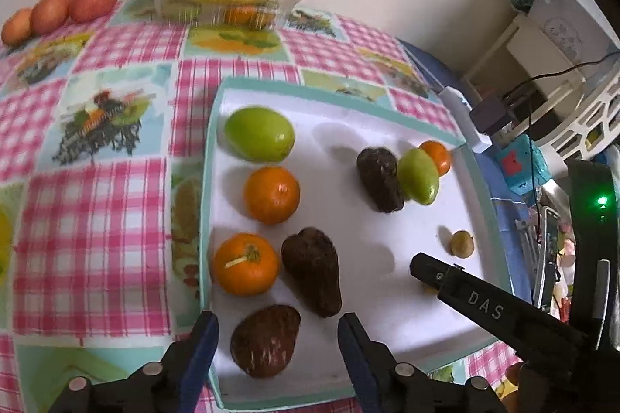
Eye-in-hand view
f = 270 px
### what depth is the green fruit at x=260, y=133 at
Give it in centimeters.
~16.5 cm.

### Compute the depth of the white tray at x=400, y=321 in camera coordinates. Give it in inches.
~7.3 in.

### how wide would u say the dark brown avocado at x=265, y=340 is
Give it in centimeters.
~3.4 cm.

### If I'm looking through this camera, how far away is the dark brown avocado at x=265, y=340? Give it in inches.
~5.1 in.

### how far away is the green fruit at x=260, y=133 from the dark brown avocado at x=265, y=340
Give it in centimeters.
~12.7 cm.

